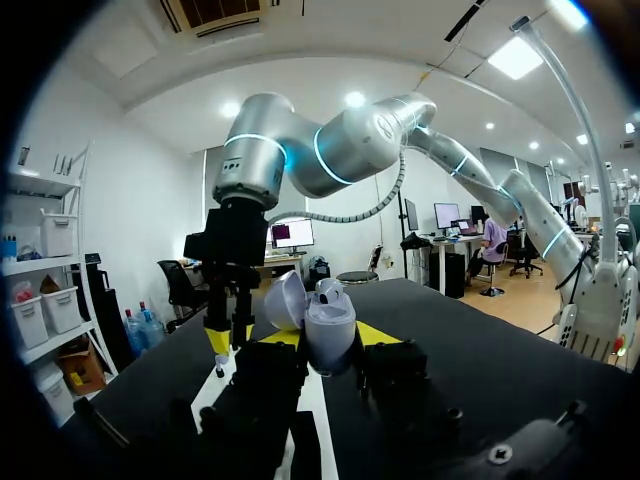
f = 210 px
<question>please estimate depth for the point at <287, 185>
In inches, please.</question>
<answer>~111.3 in.</answer>
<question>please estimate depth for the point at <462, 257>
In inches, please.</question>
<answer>~82.4 in.</answer>
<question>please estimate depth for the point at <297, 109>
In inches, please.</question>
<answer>~85.5 in.</answer>
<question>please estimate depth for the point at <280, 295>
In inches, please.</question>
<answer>~4.4 in.</answer>
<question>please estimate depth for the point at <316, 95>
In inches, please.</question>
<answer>~75.9 in.</answer>
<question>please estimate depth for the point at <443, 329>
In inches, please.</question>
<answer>~12.2 in.</answer>
